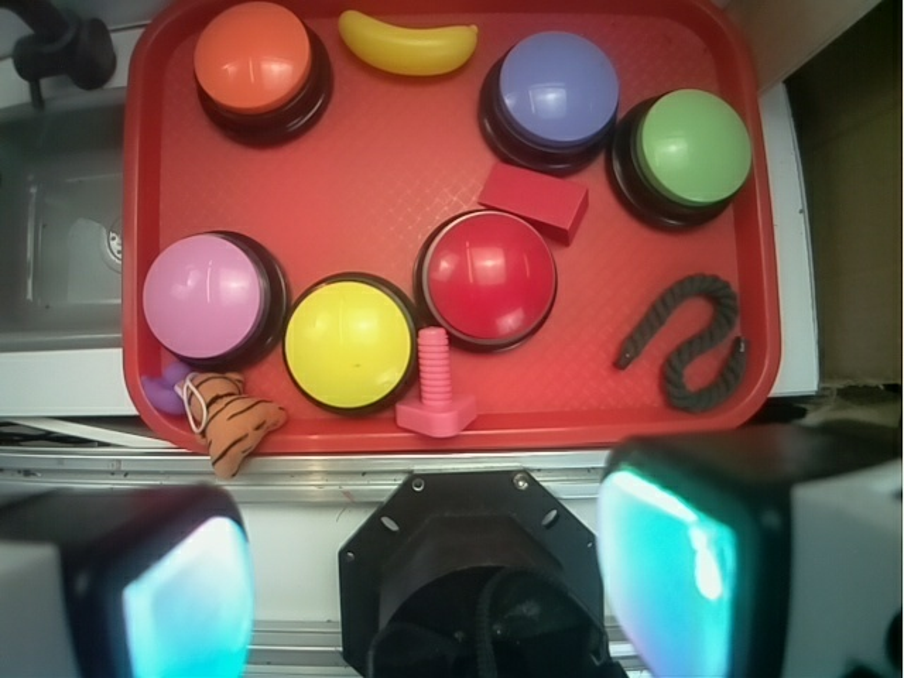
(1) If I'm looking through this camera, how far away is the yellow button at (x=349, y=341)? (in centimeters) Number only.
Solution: 26.2
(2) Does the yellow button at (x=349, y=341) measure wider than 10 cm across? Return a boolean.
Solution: False
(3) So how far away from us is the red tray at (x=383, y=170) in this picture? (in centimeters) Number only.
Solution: 29.3
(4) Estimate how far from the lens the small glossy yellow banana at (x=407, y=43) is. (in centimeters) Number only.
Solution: 27.7
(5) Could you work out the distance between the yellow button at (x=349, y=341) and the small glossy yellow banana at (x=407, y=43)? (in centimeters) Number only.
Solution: 18.6
